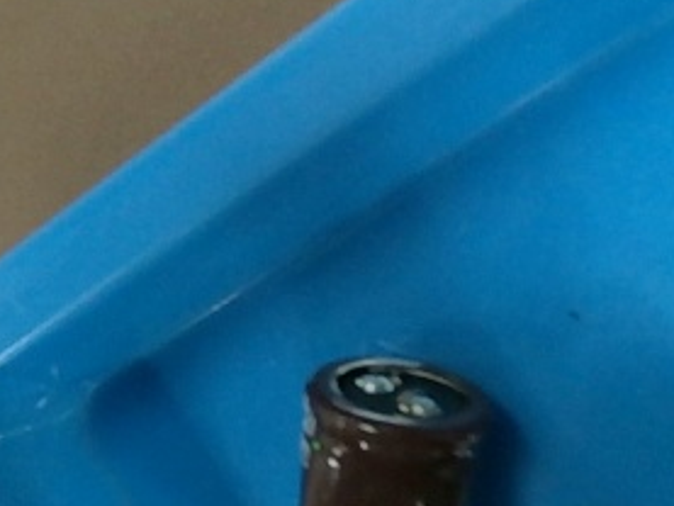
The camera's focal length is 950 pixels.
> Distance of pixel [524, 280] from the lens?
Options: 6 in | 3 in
6 in
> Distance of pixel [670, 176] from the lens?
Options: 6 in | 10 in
6 in
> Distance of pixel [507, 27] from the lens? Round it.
5 in
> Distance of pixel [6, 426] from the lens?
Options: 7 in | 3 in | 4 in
7 in
